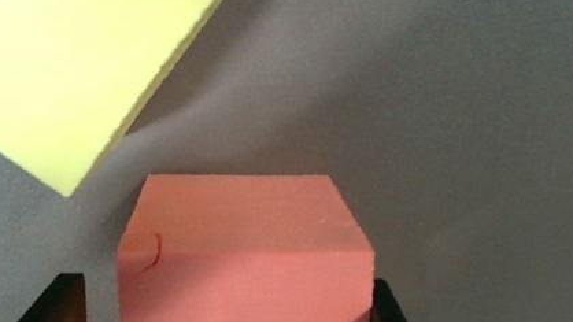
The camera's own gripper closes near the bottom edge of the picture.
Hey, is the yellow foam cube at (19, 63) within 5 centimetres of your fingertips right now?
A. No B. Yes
A.
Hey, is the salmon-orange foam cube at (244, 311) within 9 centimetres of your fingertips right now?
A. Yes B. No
A.
